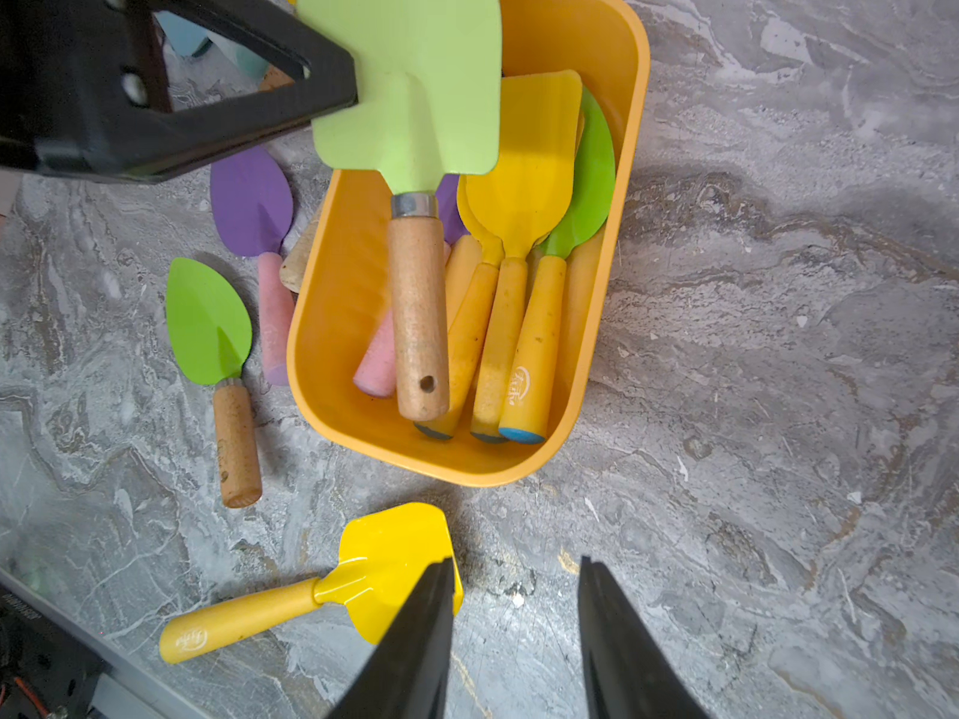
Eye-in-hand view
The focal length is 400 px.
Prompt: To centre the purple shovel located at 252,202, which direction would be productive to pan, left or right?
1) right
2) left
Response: 2) left

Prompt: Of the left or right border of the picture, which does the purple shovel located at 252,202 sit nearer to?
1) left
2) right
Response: 1) left

